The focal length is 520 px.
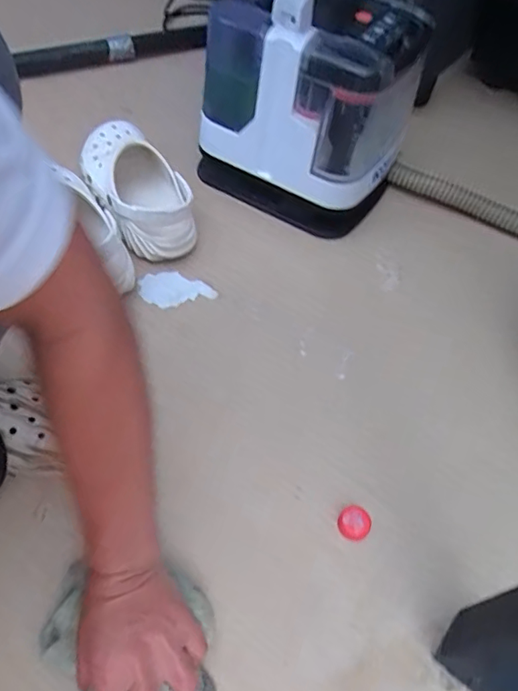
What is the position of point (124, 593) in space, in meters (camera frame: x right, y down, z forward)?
(-0.095, 0.175, 0.366)

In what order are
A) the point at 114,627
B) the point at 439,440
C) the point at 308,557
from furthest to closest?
the point at 439,440
the point at 308,557
the point at 114,627

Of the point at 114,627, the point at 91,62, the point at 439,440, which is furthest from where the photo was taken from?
the point at 91,62

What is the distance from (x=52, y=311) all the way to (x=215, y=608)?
30.2 cm

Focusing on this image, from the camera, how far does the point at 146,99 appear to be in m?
0.804

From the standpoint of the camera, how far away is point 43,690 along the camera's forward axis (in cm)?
39.9

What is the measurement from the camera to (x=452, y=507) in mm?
493

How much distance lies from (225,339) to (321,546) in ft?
0.800

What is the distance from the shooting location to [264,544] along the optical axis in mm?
467

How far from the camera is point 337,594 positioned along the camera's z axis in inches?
17.70

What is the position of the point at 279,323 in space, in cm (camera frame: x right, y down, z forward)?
(2.4, -2.6, 61.1)

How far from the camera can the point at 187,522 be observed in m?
0.467

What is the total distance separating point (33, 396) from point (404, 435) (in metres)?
0.369

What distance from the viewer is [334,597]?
1.469ft

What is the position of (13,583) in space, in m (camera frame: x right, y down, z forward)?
(-0.210, 0.203, 0.444)

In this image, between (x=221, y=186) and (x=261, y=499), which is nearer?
(x=261, y=499)

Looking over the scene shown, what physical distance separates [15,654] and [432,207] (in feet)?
2.329

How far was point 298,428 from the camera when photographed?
535 millimetres

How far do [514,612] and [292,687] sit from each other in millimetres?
180

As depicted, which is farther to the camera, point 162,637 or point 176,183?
point 176,183

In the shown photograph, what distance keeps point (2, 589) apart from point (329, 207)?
0.531 m

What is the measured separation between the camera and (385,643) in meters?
0.428

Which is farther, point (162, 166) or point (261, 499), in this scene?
point (162, 166)
